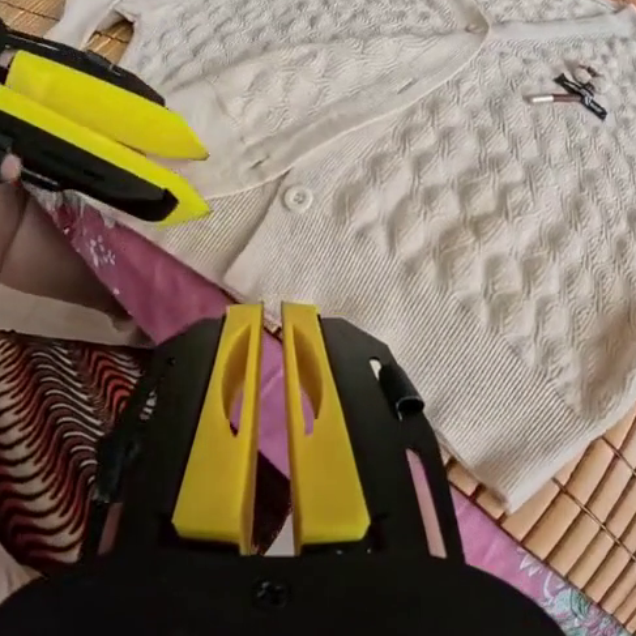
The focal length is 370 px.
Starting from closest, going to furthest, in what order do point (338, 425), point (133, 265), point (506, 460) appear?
point (338, 425)
point (506, 460)
point (133, 265)

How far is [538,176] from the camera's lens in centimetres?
25.4

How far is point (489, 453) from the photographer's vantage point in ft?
0.700

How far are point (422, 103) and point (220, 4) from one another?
0.264 metres

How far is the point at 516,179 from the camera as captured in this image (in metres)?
0.253

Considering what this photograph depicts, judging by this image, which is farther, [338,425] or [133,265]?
[133,265]

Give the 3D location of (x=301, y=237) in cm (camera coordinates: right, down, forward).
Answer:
(-1.1, -5.5, 24.5)

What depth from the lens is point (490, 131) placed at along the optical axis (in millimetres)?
263

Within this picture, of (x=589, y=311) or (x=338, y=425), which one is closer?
(x=338, y=425)

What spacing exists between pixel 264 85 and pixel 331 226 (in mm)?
149

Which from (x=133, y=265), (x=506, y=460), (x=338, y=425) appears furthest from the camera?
(x=133, y=265)

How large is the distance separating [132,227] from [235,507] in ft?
0.868

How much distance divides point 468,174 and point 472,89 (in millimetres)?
96

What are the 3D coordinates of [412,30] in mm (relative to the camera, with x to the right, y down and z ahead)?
(100, -277, 289)

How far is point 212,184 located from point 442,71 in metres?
0.228

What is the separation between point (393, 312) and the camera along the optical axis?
0.767ft

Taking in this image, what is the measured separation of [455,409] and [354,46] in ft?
1.033

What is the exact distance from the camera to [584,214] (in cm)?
24.7

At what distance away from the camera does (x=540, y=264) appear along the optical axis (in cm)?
23.8

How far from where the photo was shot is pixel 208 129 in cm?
26.8

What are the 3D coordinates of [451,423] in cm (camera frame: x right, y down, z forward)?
(8.3, 6.5, 21.7)

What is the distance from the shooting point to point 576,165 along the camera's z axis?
259mm
